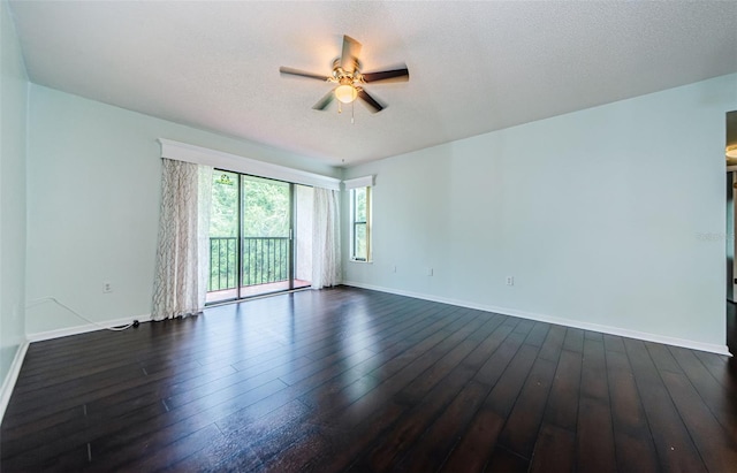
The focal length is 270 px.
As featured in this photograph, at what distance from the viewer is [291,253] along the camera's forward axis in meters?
5.10

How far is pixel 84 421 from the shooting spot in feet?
4.99

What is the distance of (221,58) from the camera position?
2.20m

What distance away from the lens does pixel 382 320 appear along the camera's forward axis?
335 cm

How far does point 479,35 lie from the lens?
192 cm

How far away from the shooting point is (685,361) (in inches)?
89.5

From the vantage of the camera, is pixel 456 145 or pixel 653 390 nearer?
pixel 653 390

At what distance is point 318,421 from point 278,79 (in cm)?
276

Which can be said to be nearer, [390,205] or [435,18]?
[435,18]

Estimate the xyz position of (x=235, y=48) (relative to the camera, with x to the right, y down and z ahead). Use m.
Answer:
(-1.04, -1.47, 2.09)

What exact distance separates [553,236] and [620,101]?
5.12 ft

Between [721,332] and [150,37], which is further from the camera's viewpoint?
[721,332]

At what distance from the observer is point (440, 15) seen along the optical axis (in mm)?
1747

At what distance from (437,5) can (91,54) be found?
9.02ft

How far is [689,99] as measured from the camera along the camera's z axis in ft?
8.40

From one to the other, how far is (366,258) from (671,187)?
4.21m

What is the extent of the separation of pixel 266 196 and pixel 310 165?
102 cm

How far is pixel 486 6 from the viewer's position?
1688mm

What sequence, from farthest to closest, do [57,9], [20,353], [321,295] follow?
[321,295] → [20,353] → [57,9]

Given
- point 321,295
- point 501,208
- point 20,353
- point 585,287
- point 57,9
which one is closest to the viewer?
point 57,9

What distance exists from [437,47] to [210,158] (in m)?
3.22

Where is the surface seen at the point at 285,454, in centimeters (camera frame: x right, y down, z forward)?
(-41, 106, 130)

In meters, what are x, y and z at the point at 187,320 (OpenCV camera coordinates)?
(-2.25, 1.04, 3.32)
